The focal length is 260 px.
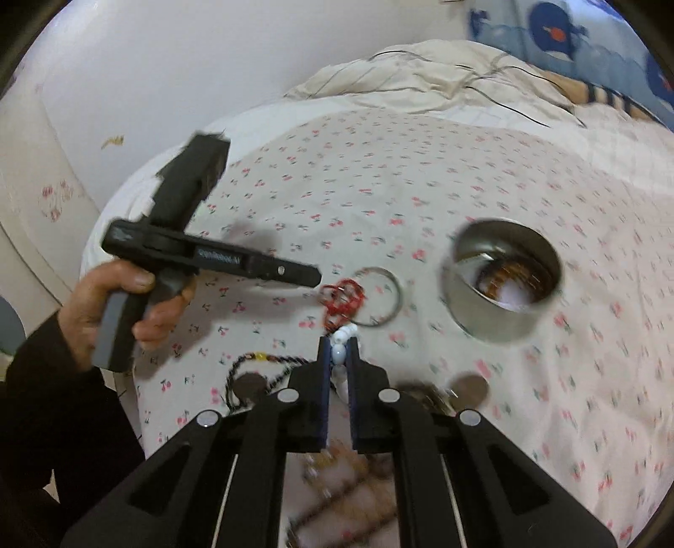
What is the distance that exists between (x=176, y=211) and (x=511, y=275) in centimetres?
27.0

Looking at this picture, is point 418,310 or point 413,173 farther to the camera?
point 413,173

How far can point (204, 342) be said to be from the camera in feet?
0.74

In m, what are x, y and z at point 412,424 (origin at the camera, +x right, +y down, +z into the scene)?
(0.021, 0.040, 0.064)

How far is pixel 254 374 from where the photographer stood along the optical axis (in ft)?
0.67

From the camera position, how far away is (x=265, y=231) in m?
0.31

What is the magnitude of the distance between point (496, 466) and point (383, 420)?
3.9cm

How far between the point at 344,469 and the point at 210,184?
0.24 m

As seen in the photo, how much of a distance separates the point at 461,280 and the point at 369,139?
390 millimetres

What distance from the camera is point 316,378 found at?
3.49 inches

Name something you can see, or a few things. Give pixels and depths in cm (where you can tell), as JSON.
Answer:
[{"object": "red cord", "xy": [343, 297]}, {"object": "tin", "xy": [484, 312], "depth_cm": 15.3}, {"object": "white bead bracelet", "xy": [344, 334]}, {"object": "bangle", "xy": [389, 290]}, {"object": "cream blanket", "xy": [421, 71], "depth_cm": 52.7}]

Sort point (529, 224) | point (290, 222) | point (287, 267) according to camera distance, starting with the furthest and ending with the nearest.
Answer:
point (290, 222)
point (529, 224)
point (287, 267)

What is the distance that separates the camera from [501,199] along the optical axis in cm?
25.4

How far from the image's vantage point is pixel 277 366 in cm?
21.2

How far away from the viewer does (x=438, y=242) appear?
239 mm

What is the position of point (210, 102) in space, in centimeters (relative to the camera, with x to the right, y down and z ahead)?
(-32.7, -46.1, 48.3)

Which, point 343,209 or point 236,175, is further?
point 236,175

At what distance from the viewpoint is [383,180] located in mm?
335
